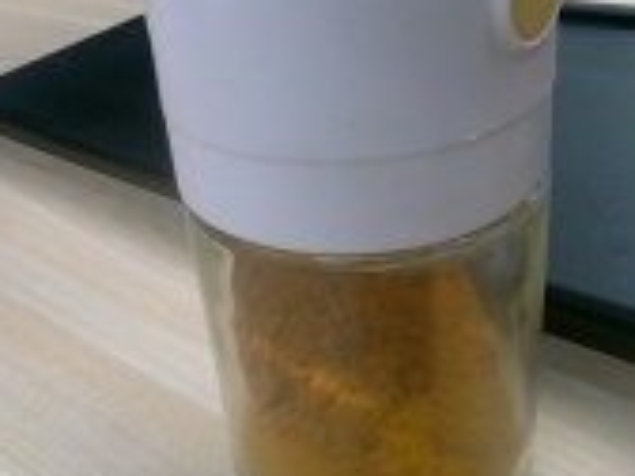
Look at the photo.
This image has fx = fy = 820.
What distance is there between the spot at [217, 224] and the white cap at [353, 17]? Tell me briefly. It's about 3.9 centimetres.
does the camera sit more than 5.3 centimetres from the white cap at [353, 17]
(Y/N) Y
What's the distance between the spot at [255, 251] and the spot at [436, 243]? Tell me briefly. Roughly 2.5 centimetres in a straight line.
